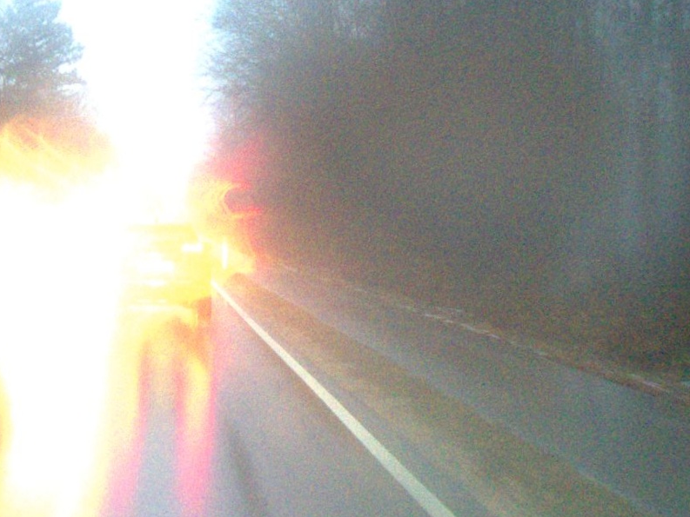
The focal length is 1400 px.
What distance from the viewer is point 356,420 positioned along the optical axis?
37.0 feet

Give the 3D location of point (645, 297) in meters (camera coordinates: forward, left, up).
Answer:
(24.71, -5.08, -0.63)

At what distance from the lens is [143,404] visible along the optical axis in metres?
20.7

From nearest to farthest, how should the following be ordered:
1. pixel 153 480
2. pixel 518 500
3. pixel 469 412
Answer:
pixel 518 500
pixel 469 412
pixel 153 480

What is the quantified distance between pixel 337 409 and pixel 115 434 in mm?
9515

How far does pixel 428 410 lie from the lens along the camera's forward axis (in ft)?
40.3

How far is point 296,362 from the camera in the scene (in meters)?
16.0

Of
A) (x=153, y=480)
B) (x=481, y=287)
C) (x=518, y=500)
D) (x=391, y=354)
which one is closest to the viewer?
(x=518, y=500)

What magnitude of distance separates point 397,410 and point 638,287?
14.3m

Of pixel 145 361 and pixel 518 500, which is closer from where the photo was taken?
pixel 518 500

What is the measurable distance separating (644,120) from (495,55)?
556 inches

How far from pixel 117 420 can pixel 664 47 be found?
13.0 meters

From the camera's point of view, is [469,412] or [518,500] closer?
[518,500]

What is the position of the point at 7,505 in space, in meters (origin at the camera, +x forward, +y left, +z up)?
(7.49, 1.82, -1.28)

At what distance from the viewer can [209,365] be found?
21.0m

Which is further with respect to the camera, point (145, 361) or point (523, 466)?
point (145, 361)

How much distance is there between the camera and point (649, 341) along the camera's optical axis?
2496 cm

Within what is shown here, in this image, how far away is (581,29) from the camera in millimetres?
27657

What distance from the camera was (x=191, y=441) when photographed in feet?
68.4

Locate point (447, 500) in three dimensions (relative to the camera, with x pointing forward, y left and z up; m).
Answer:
(8.05, -0.57, -1.29)

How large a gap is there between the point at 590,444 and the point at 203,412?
36.4 ft

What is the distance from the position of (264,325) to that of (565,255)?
2152cm

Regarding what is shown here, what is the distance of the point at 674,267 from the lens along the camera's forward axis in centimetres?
2423
